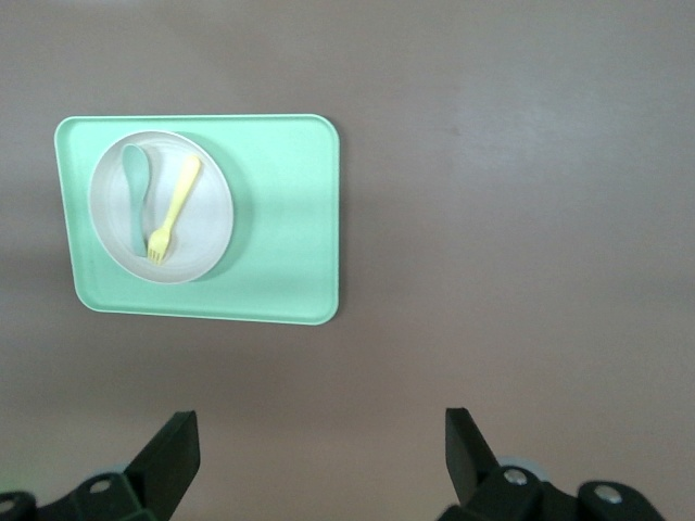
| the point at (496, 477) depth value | 4.1 inches |
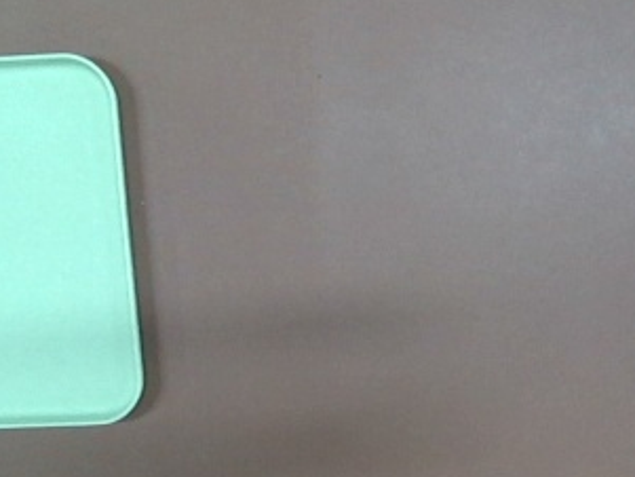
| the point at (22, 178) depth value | 24.8 inches |
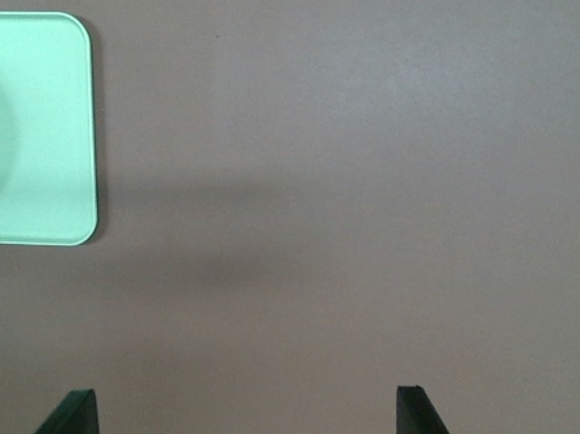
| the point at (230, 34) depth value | 22.0 inches |
